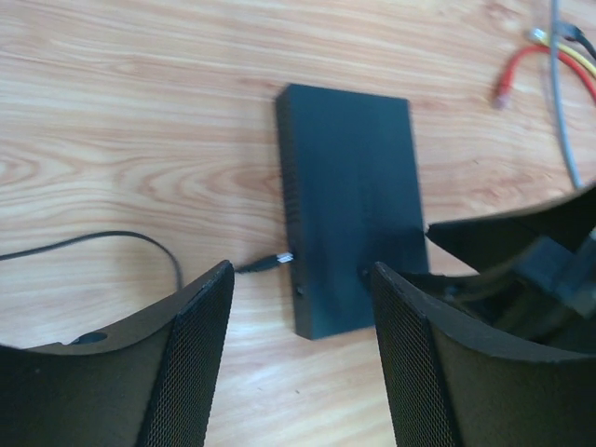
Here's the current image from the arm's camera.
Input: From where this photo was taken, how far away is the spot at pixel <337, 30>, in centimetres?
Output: 27.7cm.
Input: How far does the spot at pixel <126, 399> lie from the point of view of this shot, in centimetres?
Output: 6.3cm.
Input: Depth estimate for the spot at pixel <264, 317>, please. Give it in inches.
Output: 9.0in.
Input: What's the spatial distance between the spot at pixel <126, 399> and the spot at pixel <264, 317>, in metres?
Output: 0.167m.
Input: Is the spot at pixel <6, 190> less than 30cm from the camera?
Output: Yes.
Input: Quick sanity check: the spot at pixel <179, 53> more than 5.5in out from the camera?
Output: Yes.
